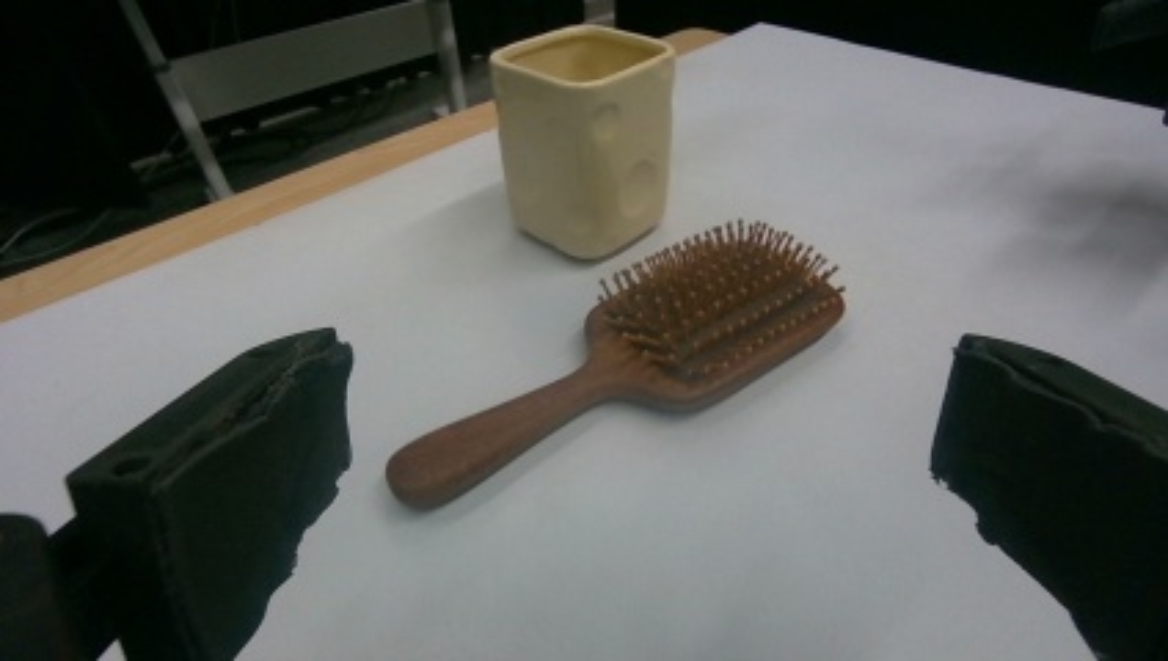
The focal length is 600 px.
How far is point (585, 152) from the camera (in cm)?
31.2
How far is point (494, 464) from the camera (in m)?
0.25
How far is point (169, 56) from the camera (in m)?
1.44
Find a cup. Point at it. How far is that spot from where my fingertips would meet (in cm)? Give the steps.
Where the fingertips would meet: at (635, 370), depth: about 11.4 cm
Cup: at (601, 172), depth: about 32.2 cm
Forward = object depth - fingertip depth = 32.2 - 11.4 = 20.8 cm
Right of the fingertips: about 0.0 cm
Down from the fingertips: about -9.3 cm
Straight-line distance = sqrt(forward^2 + right^2 + down^2) = sqrt(20.8^2 + 0.0^2 + (-9.3)^2) = 22.8 cm
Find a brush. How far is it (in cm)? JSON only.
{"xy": [714, 309], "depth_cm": 28.7}
